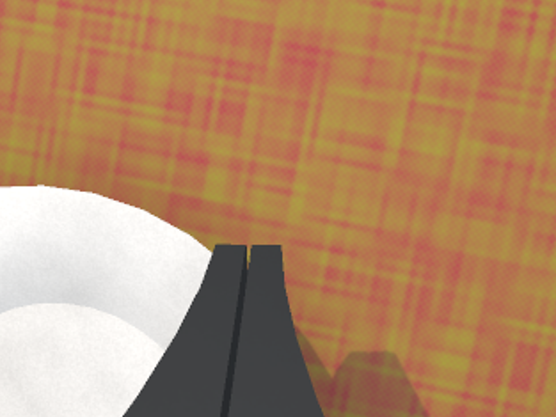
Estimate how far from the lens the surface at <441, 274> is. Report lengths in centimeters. around 14.7 cm
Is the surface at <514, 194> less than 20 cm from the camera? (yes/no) yes
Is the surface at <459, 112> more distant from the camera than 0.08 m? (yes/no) yes
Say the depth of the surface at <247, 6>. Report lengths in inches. around 5.7 in
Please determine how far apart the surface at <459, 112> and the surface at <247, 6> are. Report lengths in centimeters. around 6.3 cm
